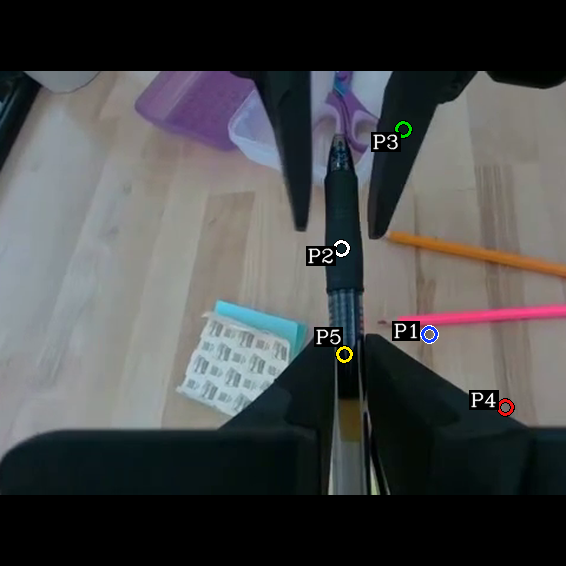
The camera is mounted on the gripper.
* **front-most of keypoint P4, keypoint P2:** Keypoint P2
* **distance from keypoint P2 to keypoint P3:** 4 cm
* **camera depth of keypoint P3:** 11 cm
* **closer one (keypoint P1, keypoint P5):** Keypoint P5
